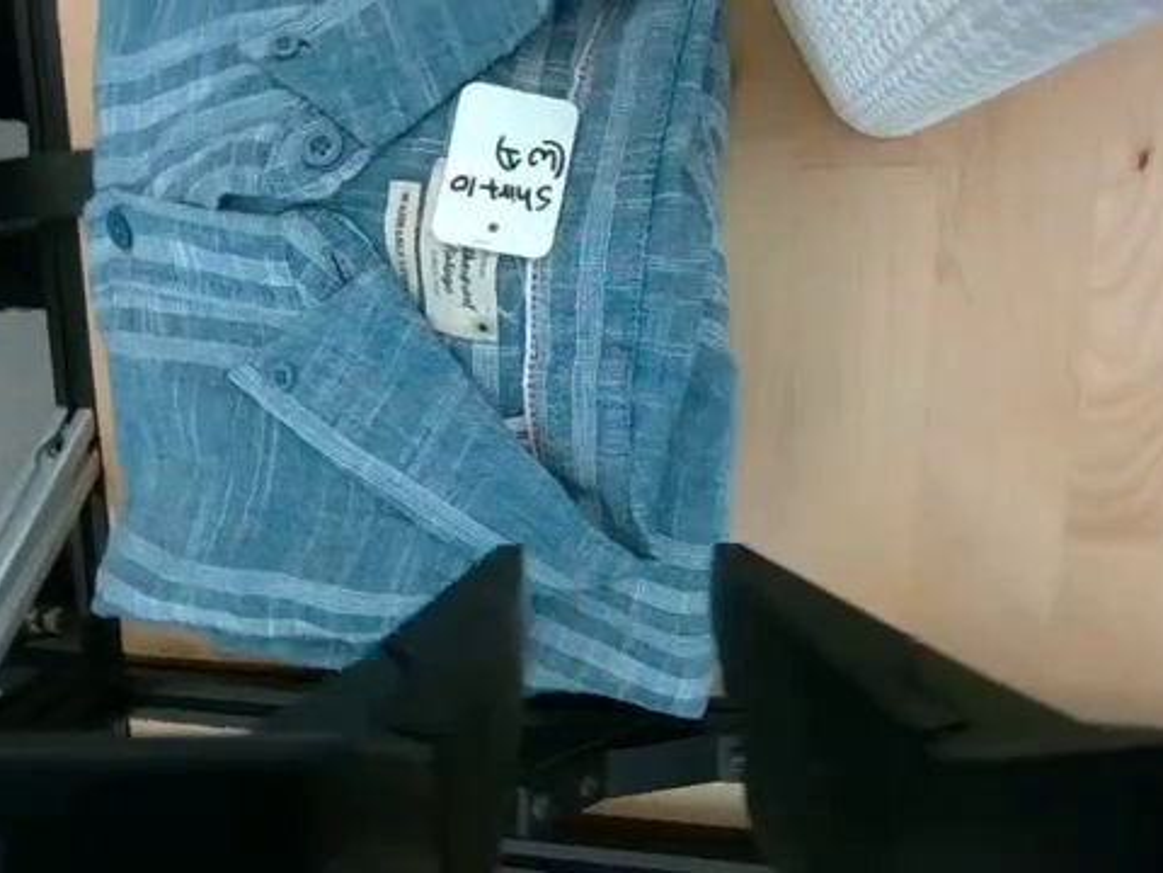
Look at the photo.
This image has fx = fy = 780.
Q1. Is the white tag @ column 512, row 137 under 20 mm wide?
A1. No.

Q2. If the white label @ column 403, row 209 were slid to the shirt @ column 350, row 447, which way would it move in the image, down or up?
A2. Down.

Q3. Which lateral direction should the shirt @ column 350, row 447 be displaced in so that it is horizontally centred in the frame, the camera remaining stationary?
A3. Right.

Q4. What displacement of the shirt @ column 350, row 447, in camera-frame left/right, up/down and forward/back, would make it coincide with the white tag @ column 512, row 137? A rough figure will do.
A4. 51 mm right / 89 mm up / 17 mm back.

